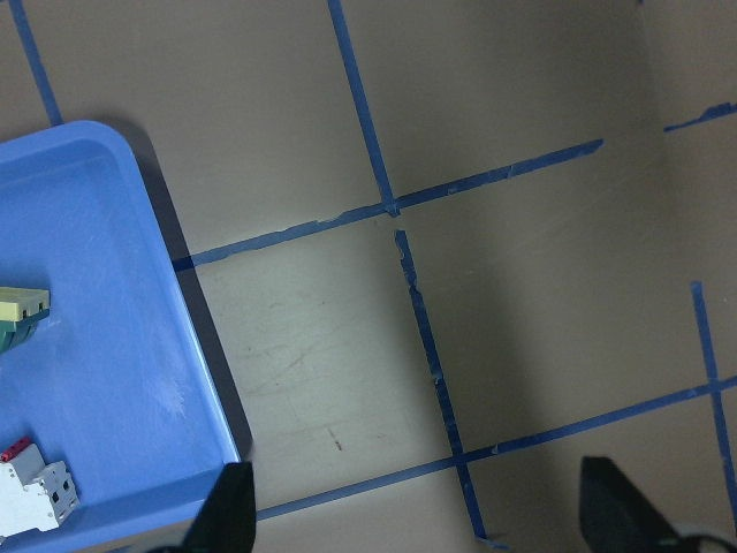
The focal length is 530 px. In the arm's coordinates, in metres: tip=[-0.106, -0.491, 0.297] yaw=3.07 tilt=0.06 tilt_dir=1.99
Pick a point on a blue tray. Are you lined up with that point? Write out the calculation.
Blue tray: at (108, 386)
Spot straight below the gripper: (376, 289)
Gap right in the picture ≈ -0.234 m
Gap up in the picture ≈ -0.082 m
Picture right, in the arm's axes = (cos(yaw), sin(yaw)) = (cos(3.07), sin(3.07)) = (-0.997, 0.072)
Picture up, in the arm's axes = (-sin(yaw), cos(yaw)) = (-0.072, -0.997)
Move = gap right * picture right + gap up * picture up = -0.234 * (-0.997, 0.072) + (-0.082) * (-0.072, -0.997) = (0.239, 0.065) m
New position = tip + move = (-0.106, -0.491) + (0.239, 0.065) = (0.133, -0.426) m
Distance to move = sqrt(0.239^2 + 0.065^2) = 0.248 m
Lined up (within 0.02 m)? 0.248 >= 0.02, so no
